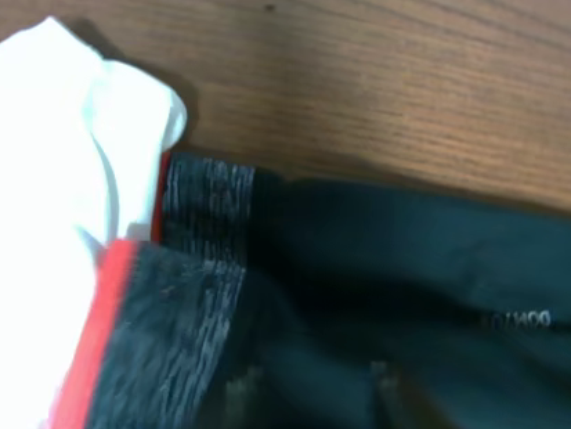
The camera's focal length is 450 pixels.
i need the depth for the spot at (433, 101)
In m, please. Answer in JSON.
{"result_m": 0.238}
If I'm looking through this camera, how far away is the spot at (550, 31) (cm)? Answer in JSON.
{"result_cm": 25.5}
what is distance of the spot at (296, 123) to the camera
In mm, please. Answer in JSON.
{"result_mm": 227}
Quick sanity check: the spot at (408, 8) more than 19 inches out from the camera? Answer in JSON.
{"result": false}
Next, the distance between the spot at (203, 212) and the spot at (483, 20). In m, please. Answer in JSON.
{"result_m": 0.191}
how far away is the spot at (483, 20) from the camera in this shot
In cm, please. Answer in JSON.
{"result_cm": 25.1}
